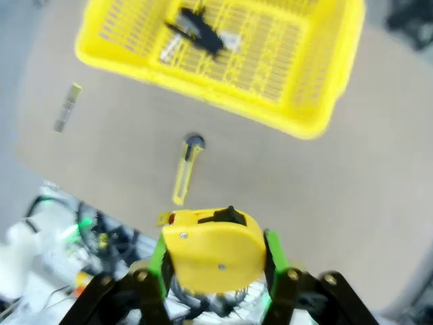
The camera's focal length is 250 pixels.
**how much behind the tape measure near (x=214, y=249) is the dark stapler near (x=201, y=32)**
27.0 centimeters

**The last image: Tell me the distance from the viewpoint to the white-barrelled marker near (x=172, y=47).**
42.8 centimeters

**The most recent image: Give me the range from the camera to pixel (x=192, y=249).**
12.3 centimeters

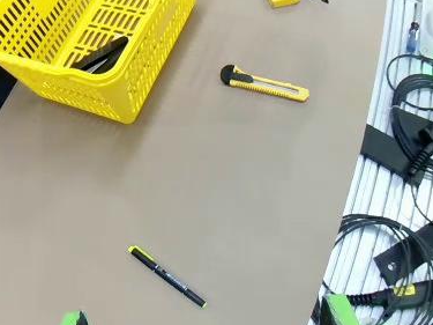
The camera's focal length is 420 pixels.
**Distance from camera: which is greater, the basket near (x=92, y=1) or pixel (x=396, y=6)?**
pixel (x=396, y=6)

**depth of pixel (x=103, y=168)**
62.4 centimeters

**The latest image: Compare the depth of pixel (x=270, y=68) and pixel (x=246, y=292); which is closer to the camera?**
pixel (x=246, y=292)

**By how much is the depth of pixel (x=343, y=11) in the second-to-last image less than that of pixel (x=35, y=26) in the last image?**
37.4 centimeters

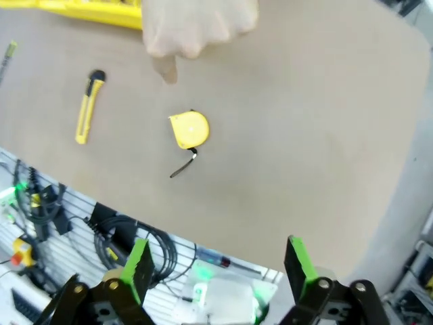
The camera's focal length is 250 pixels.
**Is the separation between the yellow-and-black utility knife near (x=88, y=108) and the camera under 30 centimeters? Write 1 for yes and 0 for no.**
0

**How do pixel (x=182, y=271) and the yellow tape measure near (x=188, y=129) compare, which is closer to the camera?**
the yellow tape measure near (x=188, y=129)

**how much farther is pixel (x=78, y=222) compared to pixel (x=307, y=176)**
21.5 centimeters

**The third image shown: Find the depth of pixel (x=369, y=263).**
142.6 centimeters

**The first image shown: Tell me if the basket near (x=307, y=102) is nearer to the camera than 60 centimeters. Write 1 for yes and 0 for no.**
1

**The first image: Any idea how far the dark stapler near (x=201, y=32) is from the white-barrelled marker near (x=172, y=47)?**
6.9 centimeters

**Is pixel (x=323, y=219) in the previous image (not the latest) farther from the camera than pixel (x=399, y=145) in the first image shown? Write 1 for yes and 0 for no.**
1

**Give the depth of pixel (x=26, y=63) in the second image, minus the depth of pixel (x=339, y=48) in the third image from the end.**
23.0 centimeters

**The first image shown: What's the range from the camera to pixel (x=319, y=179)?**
44.9 centimeters

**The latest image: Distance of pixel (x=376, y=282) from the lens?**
145.1 centimeters

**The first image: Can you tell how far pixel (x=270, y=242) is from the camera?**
12.5 centimeters

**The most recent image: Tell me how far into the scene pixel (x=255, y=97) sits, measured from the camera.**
39.9 centimeters

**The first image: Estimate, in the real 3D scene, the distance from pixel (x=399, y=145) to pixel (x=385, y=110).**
7.9 centimeters

